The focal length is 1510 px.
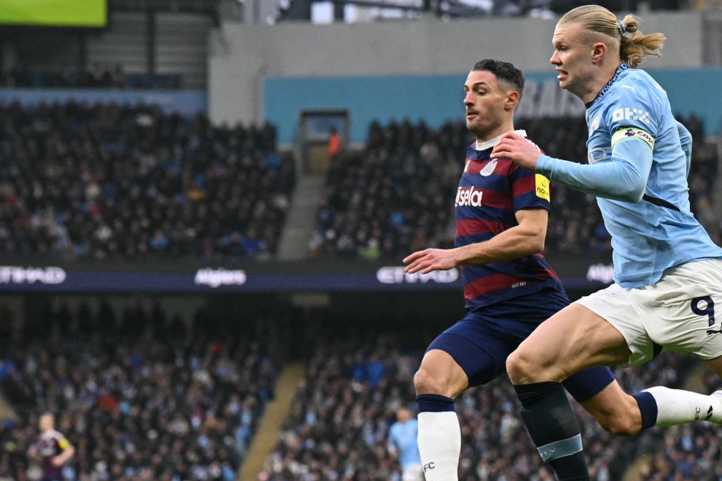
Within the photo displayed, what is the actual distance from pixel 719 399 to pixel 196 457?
80.0ft

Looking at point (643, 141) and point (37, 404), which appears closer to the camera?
point (643, 141)

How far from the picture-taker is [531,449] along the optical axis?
3192 cm

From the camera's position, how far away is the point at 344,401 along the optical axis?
110 ft

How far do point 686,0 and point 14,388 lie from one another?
26225 millimetres

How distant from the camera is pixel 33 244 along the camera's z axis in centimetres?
3696

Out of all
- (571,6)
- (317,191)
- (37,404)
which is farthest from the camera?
(571,6)

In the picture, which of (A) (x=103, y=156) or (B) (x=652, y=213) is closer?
(B) (x=652, y=213)

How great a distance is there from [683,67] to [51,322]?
17.7m

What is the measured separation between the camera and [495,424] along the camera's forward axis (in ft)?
106

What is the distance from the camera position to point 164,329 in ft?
125

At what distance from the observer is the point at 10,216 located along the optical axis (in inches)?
1473

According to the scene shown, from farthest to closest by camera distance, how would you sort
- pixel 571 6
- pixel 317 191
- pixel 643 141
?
pixel 571 6 > pixel 317 191 > pixel 643 141

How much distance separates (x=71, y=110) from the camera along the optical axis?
40802 millimetres

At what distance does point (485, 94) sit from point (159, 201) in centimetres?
3030

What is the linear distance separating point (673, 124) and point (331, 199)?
30985mm

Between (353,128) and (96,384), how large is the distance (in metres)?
10.7

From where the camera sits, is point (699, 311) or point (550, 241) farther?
point (550, 241)

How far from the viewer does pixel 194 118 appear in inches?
1647

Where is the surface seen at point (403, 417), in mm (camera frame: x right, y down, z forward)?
(604, 2509, 21575)

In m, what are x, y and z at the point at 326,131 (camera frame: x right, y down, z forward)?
(-0.95, -2.99, 41.29)

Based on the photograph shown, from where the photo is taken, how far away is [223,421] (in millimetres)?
33836

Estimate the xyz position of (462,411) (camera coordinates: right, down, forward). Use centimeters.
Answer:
(217, 367, 3266)
